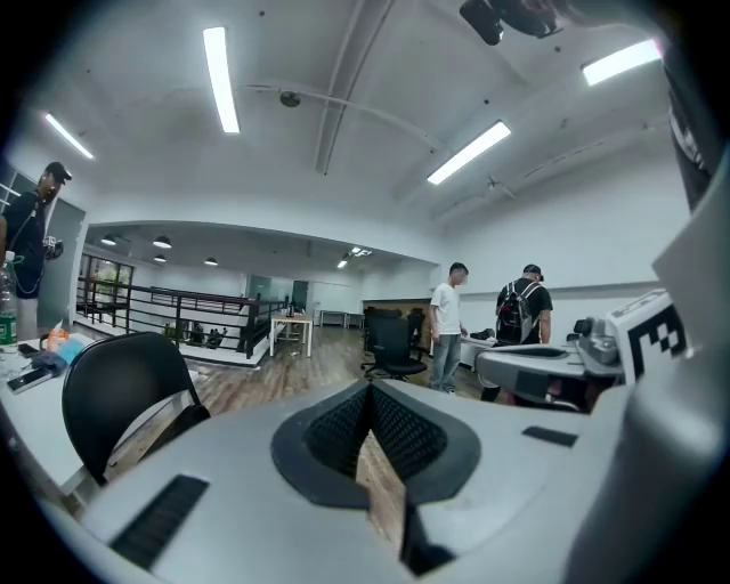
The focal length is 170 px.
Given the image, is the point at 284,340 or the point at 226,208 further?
the point at 284,340

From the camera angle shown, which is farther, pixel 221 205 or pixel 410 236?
pixel 410 236

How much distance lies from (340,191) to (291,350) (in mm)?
3528

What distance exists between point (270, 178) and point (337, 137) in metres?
1.406

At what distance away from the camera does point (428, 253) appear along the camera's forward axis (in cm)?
373.9

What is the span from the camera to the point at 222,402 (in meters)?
1.290

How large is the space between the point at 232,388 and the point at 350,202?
11.596 ft

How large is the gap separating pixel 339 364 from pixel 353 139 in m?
3.914

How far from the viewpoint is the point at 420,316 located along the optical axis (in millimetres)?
4291

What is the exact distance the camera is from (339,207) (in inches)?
119.41

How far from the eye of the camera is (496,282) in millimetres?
2713

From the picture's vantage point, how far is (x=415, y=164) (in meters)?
2.574

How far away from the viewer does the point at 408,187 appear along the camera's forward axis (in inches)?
115.56

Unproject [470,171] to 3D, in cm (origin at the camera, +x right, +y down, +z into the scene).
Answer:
(170.4, -205.8, 226.5)

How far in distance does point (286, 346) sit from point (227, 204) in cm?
326.6

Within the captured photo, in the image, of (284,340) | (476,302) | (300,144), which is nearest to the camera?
(300,144)

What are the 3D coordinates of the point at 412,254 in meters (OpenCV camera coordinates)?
(0.947, -0.857, 3.585)

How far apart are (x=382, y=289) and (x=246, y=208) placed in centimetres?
500.2

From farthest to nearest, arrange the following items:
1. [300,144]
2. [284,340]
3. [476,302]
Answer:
1. [284,340]
2. [476,302]
3. [300,144]

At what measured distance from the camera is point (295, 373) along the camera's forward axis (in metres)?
2.425

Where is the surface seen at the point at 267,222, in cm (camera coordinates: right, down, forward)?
(-173.4, -123.9, 259.9)

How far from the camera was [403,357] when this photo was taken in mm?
2270
